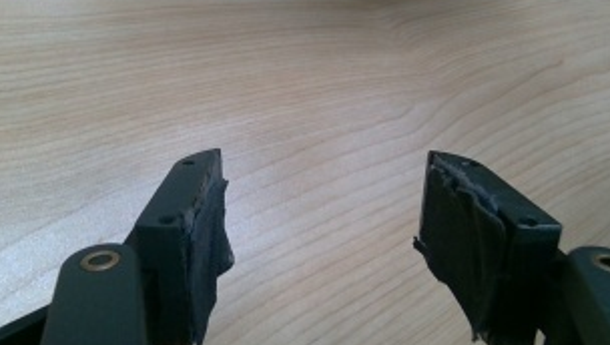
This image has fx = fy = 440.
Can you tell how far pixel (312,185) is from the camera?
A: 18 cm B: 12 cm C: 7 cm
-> A: 18 cm
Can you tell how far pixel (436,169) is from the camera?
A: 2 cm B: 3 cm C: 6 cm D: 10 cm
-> D: 10 cm
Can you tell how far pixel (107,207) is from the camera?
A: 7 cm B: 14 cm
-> B: 14 cm
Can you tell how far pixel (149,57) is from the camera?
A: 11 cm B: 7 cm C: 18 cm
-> C: 18 cm
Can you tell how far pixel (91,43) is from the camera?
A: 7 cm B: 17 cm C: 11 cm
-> B: 17 cm
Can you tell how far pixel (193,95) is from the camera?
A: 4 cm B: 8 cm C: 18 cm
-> C: 18 cm
